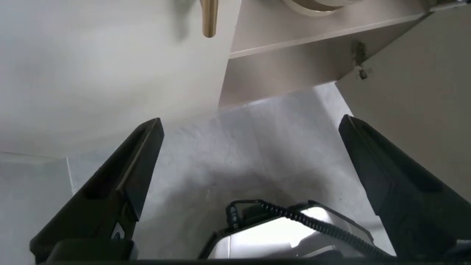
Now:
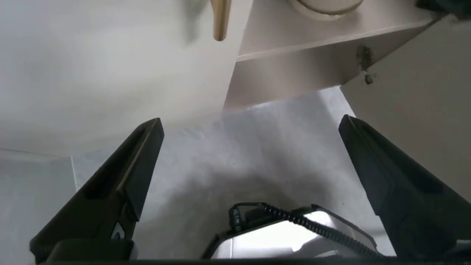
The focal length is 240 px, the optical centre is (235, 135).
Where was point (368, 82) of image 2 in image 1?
[362, 77]
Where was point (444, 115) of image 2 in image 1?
[438, 109]
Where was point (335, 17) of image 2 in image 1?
[326, 12]
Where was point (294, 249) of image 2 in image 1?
[292, 245]
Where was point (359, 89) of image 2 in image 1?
[354, 84]
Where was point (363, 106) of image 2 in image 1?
[359, 101]
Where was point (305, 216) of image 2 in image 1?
[301, 212]
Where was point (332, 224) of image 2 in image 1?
[329, 220]
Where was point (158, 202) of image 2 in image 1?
[156, 202]
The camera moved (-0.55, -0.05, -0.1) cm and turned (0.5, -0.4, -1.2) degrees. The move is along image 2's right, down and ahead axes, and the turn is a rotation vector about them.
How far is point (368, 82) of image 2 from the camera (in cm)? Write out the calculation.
Same point in image 1: (362, 77)
Lens distortion: small
With the camera's turn undone = (362, 77) rotated by (-0.5, 0.4, 1.2) degrees = (365, 82)
Shift in x = 365 - 368 = -3 px, too small to triangulate
Estimated depth: about 59.2 cm
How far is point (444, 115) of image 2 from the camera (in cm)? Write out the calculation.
Same point in image 1: (438, 109)
Lens distortion: small
With the camera's turn undone = (438, 109) rotated by (-0.5, 0.4, 1.2) degrees = (441, 115)
Shift in x = 441 - 444 = -3 px, too small to triangulate
Estimated depth: about 46.4 cm
